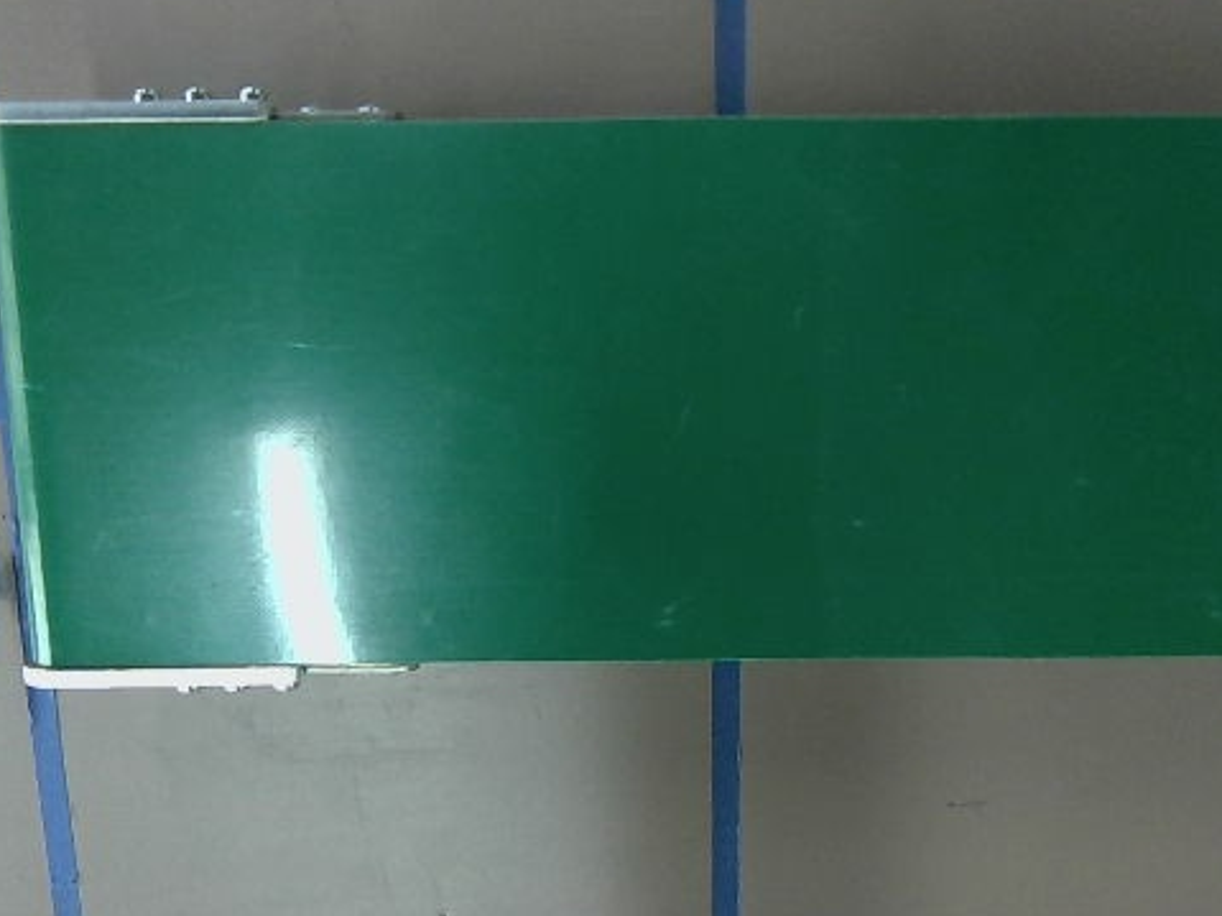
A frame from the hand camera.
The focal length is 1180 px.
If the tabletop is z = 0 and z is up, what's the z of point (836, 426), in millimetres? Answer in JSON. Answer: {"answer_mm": 66}
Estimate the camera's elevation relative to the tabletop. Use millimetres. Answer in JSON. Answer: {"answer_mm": 399}
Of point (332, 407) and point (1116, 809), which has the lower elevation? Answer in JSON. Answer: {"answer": "point (1116, 809)"}
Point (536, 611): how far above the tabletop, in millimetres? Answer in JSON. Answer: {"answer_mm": 67}
